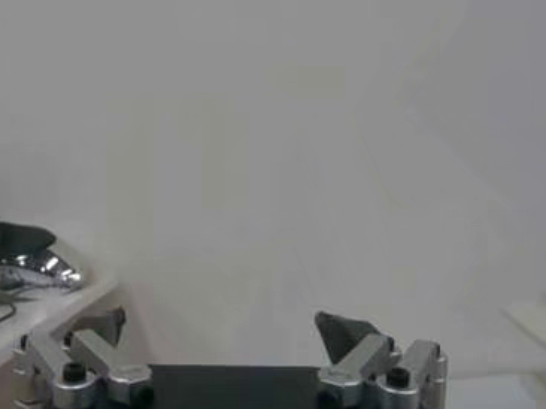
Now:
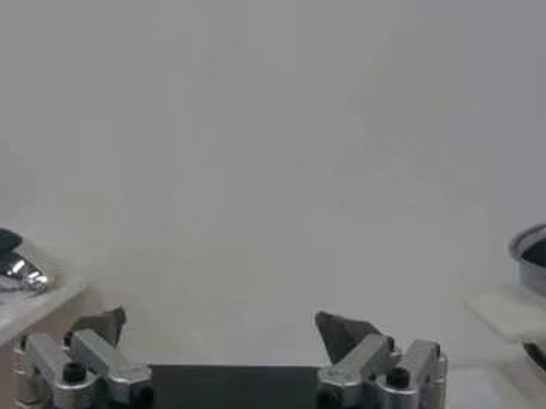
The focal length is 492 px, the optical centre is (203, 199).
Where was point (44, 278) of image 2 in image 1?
[76, 275]
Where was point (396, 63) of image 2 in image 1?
[429, 67]
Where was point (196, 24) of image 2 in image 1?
[229, 28]
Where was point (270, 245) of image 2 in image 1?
[300, 248]
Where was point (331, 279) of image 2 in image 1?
[361, 283]
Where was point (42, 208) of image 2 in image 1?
[75, 207]
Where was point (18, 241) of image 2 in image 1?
[52, 239]
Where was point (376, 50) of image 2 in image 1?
[410, 54]
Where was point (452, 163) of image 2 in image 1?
[486, 168]
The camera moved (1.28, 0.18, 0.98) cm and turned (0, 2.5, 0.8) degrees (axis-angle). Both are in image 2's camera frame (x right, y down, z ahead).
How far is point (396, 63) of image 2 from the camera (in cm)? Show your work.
In image 1: (429, 67)
Lens distortion: small
Corrected for the turn = (429, 67) rotated by (0, -2.5, -0.8) degrees = (402, 67)
Disparity in x = 402 - 396 = 6 px, too small to triangulate
Depth ~ 64.7 cm
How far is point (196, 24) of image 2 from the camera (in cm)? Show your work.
In image 1: (229, 28)
Lens distortion: small
Corrected for the turn = (229, 28) rotated by (0, -2.5, -0.8) degrees = (205, 28)
Disparity in x = 205 - 196 = 9 px, too small to triangulate
Depth ~ 69.5 cm
